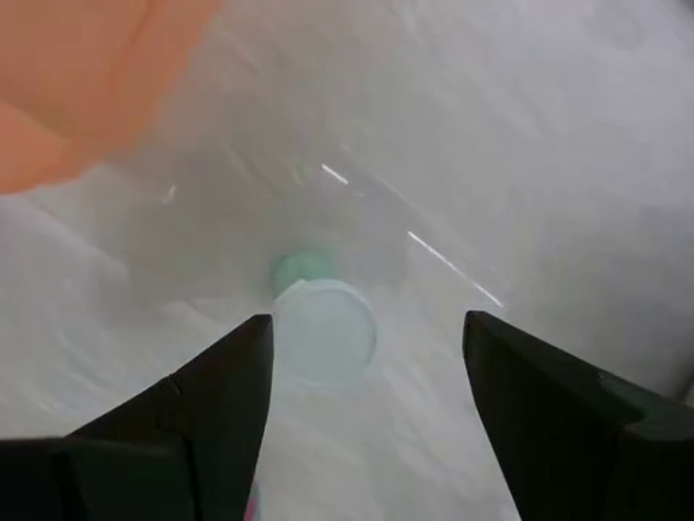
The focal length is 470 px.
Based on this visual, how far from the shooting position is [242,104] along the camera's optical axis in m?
0.16

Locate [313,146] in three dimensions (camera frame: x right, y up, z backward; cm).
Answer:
(-1.2, 4.1, -16.9)

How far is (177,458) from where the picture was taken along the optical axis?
0.06m

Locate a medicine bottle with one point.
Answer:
[324,330]

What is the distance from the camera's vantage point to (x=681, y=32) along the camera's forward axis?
186 mm

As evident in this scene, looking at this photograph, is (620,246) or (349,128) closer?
(349,128)

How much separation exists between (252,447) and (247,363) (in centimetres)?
1.7

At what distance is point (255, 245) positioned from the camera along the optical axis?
172 mm

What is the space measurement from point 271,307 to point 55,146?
93mm

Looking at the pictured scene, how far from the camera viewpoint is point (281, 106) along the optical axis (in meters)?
0.17

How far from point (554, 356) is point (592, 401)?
17 millimetres

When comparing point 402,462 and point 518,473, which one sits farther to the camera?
point 402,462

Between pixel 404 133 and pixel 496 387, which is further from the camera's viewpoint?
pixel 404 133

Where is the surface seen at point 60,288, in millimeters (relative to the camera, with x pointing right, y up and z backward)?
(-103, -10, -165)

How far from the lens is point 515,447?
3.57 inches

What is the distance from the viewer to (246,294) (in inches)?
6.87

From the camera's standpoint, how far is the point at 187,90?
159mm

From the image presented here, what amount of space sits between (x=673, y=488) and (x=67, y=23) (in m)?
0.19
